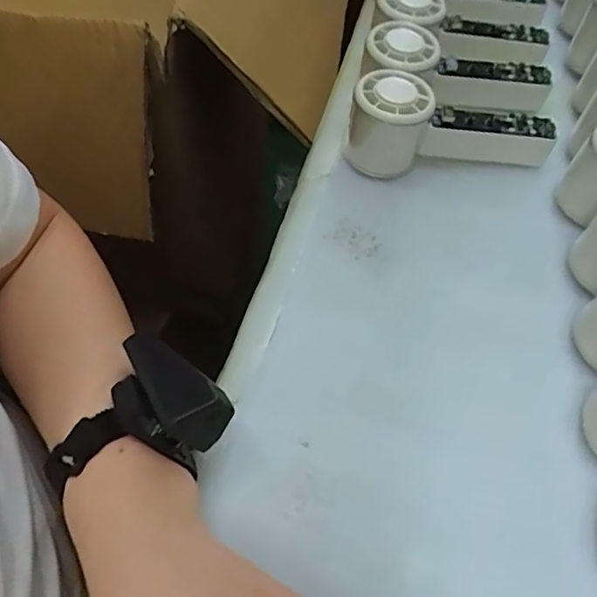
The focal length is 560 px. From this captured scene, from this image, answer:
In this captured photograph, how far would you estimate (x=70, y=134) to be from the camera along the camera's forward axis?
445 millimetres

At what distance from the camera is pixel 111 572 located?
23.2 centimetres

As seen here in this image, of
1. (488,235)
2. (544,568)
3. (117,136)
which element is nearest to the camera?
(544,568)

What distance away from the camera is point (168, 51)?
1.358 ft

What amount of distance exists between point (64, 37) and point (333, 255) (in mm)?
248

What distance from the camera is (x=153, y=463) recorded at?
271mm

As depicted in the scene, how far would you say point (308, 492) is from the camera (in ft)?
0.994

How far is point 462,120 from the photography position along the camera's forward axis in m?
0.406

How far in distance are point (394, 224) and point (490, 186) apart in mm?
89

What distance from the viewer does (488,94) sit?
17.77 inches

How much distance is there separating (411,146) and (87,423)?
11.09 inches

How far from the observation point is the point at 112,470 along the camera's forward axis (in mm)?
256

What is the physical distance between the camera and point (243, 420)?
1.065 feet

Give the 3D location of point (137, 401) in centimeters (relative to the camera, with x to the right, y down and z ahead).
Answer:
(-7.7, 4.9, 26.8)

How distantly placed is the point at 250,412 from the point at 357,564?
9.9cm

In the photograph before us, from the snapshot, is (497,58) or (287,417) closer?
(287,417)

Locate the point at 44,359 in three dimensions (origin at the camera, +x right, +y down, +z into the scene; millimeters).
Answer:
(-139, 33, 308)

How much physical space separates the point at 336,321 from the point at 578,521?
0.172 metres

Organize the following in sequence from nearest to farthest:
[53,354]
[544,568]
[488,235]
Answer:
1. [544,568]
2. [53,354]
3. [488,235]

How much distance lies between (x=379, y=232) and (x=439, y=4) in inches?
7.66

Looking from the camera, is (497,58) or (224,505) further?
(497,58)

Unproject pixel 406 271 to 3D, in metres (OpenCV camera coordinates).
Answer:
(0.072, -0.018, 0.375)

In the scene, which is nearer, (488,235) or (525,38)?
(488,235)
